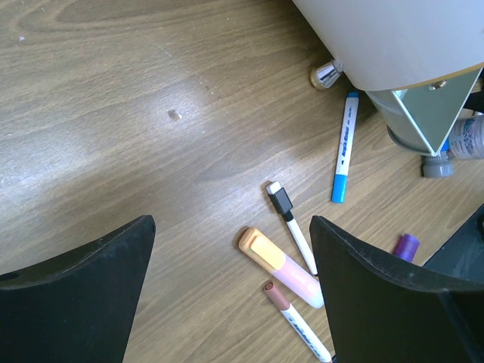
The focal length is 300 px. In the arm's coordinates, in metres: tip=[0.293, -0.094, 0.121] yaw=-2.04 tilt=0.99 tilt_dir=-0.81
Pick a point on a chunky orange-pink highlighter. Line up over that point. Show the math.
Chunky orange-pink highlighter: at (283, 268)
Where the gripper would land: (177, 211)
Error right in the picture ~ 0.096 m
Error up in the picture ~ -0.055 m
Picture right, in the arm's axes = (cos(yaw), sin(yaw)) = (cos(-2.04), sin(-2.04)) = (-0.452, -0.892)
Picture up, in the arm's axes = (-sin(yaw), cos(yaw)) = (0.892, -0.452)
Move = error right * picture right + error up * picture up = 0.096 * (-0.452, -0.892) + (-0.055) * (0.892, -0.452) = (-0.092, -0.061) m
Target = tip + move = (0.293, -0.094) + (-0.092, -0.061) = (0.201, -0.155) m
Distance to move = sqrt((-0.092)**2 + (-0.061)**2) = 0.110 m
Lined up before the move (within 0.02 m)? 0.110 >= 0.02, so no
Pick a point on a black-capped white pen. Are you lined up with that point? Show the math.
Black-capped white pen: at (291, 227)
Where the gripper would land: (177, 211)
Error right in the picture ~ 0.111 m
Error up in the picture ~ -0.019 m
Picture right, in the arm's axes = (cos(yaw), sin(yaw)) = (cos(-2.04), sin(-2.04)) = (-0.452, -0.892)
Picture up, in the arm's axes = (-sin(yaw), cos(yaw)) = (0.892, -0.452)
Move = error right * picture right + error up * picture up = 0.111 * (-0.452, -0.892) + (-0.019) * (0.892, -0.452) = (-0.067, -0.090) m
Target = tip + move = (0.293, -0.094) + (-0.067, -0.090) = (0.226, -0.184) m
Distance to move = sqrt((-0.067)**2 + (-0.090)**2) = 0.112 m
Lined up (within 0.02 m)? 0.112 >= 0.02, so no
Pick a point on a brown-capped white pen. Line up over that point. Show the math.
Brown-capped white pen: at (299, 321)
Where the gripper would land: (177, 211)
Error right in the picture ~ 0.121 m
Error up in the picture ~ -0.113 m
Picture right, in the arm's axes = (cos(yaw), sin(yaw)) = (cos(-2.04), sin(-2.04)) = (-0.452, -0.892)
Picture up, in the arm's axes = (-sin(yaw), cos(yaw)) = (0.892, -0.452)
Move = error right * picture right + error up * picture up = 0.121 * (-0.452, -0.892) + (-0.113) * (0.892, -0.452) = (-0.155, -0.057) m
Target = tip + move = (0.293, -0.094) + (-0.155, -0.057) = (0.138, -0.151) m
Distance to move = sqrt((-0.155)**2 + (-0.057)**2) = 0.165 m
Lined up before the move (within 0.02 m)? 0.165 >= 0.02, so no
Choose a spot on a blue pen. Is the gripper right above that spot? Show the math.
Blue pen: at (345, 147)
Where the gripper would land: (177, 211)
Error right in the picture ~ 0.181 m
Error up in the picture ~ 0.064 m
Picture right, in the arm's axes = (cos(yaw), sin(yaw)) = (cos(-2.04), sin(-2.04)) = (-0.452, -0.892)
Picture up, in the arm's axes = (-sin(yaw), cos(yaw)) = (0.892, -0.452)
Move = error right * picture right + error up * picture up = 0.181 * (-0.452, -0.892) + 0.064 * (0.892, -0.452) = (-0.025, -0.190) m
Target = tip + move = (0.293, -0.094) + (-0.025, -0.190) = (0.268, -0.284) m
Distance to move = sqrt((-0.025)**2 + (-0.190)**2) = 0.192 m
Lined up (within 0.02 m)? 0.192 >= 0.02, so no
